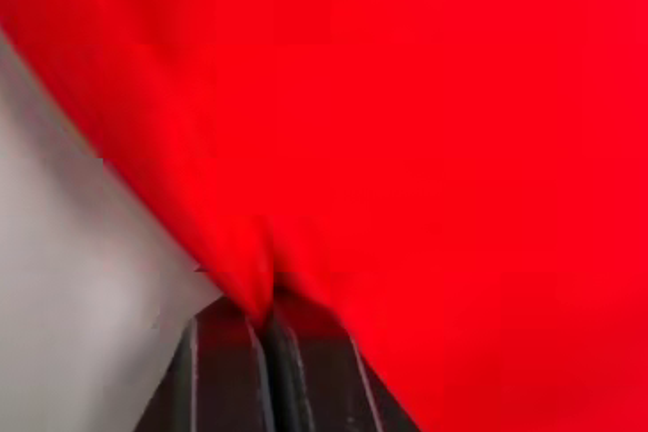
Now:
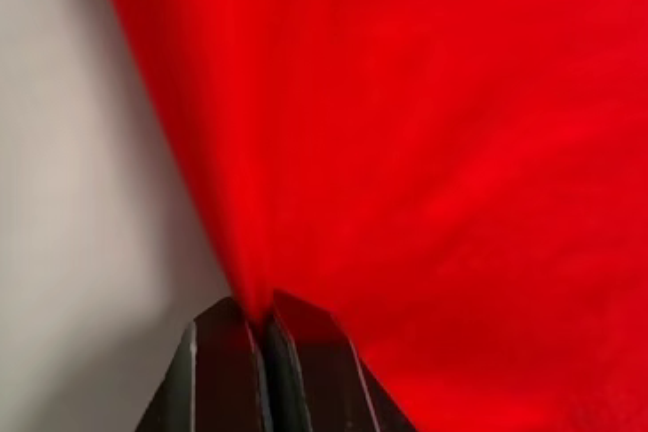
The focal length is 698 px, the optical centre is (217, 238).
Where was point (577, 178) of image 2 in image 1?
hidden
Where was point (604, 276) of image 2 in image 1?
out of view
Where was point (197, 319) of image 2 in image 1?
on the gripper
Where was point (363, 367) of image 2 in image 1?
on the gripper
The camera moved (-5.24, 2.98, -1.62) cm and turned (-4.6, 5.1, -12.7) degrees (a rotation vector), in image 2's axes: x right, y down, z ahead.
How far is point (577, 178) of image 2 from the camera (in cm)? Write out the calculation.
Match in image 1: hidden, so can't triangulate
Depth: about 11.1 cm
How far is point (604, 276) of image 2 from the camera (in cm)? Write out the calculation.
Match in image 1: out of view, so can't triangulate
Depth: about 10.9 cm
